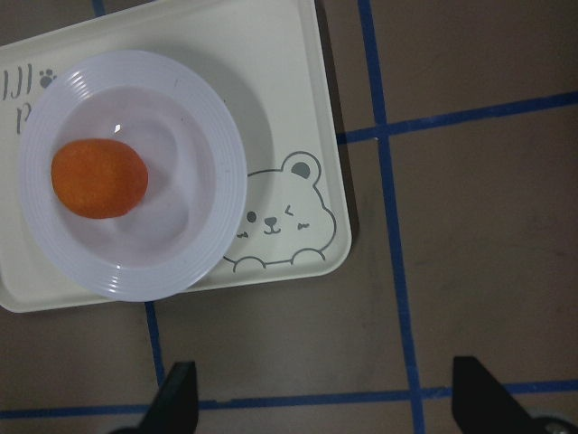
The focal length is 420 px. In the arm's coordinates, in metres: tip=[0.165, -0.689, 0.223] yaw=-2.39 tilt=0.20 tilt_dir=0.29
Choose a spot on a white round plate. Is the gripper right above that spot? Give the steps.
White round plate: pixel (137, 99)
Where the gripper would land: (350, 275)
Gap right in the image ~ -0.183 m
Gap up in the image ~ 0.161 m
Image right, in the arm's axes = (cos(yaw), sin(yaw)) = (cos(-2.39), sin(-2.39)) = (-0.731, -0.683)
Image up, in the arm's axes = (-sin(yaw), cos(yaw)) = (0.683, -0.731)
Move = gap right * image right + gap up * image up = -0.183 * (-0.731, -0.683) + 0.161 * (0.683, -0.731) = (0.244, 0.007) m
Goal = tip + move = (0.165, -0.689) + (0.244, 0.007) = (0.409, -0.682) m
Distance to move = sqrt(0.244**2 + 0.007**2) = 0.244 m
Lined up (within 0.02 m)? 0.244 >= 0.02, so no
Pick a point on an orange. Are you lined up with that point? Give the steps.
Orange: pixel (99, 174)
Where the gripper would land: (350, 275)
Gap right in the image ~ -0.192 m
Gap up in the image ~ 0.092 m
Image right, in the arm's axes = (cos(yaw), sin(yaw)) = (cos(-2.39), sin(-2.39)) = (-0.731, -0.683)
Image up, in the arm's axes = (-sin(yaw), cos(yaw)) = (0.683, -0.731)
Move = gap right * image right + gap up * image up = -0.192 * (-0.731, -0.683) + 0.092 * (0.683, -0.731) = (0.203, 0.064) m
Goal = tip + move = (0.165, -0.689) + (0.203, 0.064) = (0.368, -0.625) m
Distance to move = sqrt(0.203**2 + 0.064**2) = 0.213 m
Lined up (within 0.02 m)? 0.213 >= 0.02, so no
